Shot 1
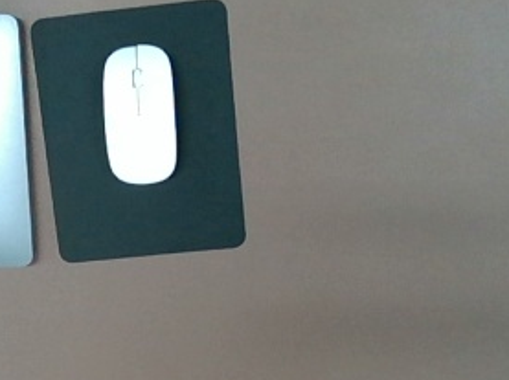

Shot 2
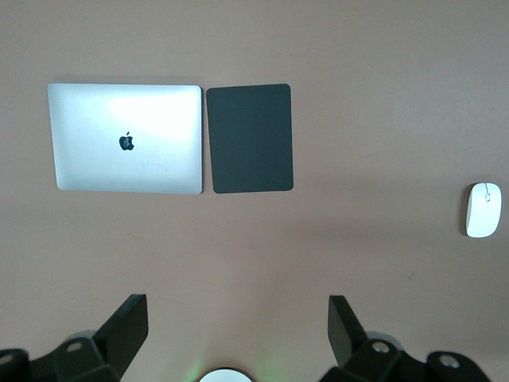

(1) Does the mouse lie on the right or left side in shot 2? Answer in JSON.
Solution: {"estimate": "right"}
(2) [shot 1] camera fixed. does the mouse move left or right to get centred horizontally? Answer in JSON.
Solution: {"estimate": "right"}
